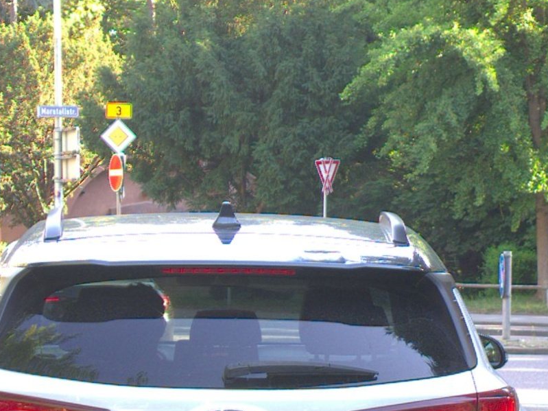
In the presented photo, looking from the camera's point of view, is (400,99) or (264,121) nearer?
(264,121)

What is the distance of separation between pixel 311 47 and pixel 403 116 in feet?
8.16

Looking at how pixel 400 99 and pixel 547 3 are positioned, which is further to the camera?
pixel 400 99

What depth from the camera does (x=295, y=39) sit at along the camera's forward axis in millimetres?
50759

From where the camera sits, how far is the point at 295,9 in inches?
1992

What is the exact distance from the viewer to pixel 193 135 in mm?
52050

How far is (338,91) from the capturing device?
50.7m

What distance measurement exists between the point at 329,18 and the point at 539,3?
15.1 ft

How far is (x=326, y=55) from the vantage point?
50531 millimetres

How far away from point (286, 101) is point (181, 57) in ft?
11.4

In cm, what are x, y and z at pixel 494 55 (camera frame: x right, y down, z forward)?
(442, -299, 4726)

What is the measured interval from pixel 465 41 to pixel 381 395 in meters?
43.2

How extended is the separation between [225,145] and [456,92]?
18.5 feet

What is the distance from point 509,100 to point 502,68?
98.2 inches

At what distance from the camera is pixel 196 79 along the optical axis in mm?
51771

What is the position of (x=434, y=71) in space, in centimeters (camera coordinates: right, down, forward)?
(337, -279, 4934)

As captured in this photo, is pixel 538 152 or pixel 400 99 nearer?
pixel 538 152

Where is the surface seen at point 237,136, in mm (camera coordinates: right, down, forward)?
(-811, -1526, 52009)

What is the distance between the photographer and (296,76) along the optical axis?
51.0 meters

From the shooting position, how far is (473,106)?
48.7 metres

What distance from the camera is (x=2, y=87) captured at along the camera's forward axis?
59.8 m
